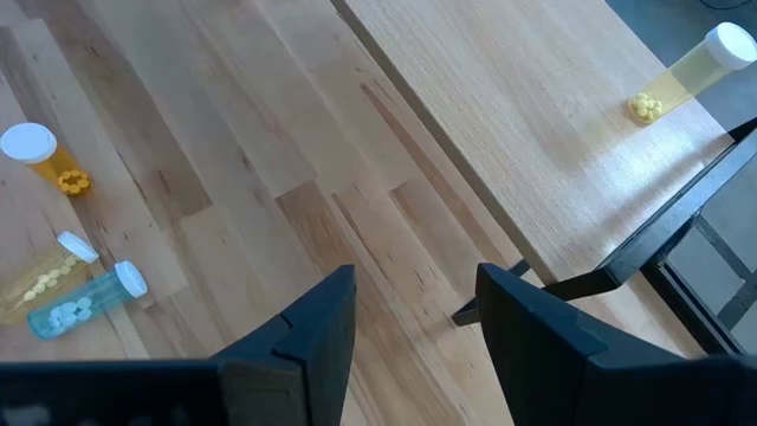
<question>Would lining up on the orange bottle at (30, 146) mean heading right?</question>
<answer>nope</answer>
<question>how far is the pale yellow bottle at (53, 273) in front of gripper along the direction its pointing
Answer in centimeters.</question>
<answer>14.1 cm</answer>
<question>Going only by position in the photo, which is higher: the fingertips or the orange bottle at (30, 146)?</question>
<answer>the orange bottle at (30, 146)</answer>
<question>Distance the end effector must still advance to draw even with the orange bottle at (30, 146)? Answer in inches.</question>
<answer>5.6 in</answer>
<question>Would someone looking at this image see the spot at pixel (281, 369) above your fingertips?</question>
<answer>nope</answer>
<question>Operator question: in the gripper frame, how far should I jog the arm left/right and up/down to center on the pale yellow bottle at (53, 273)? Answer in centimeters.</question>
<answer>left 24.8 cm, down 7.9 cm</answer>
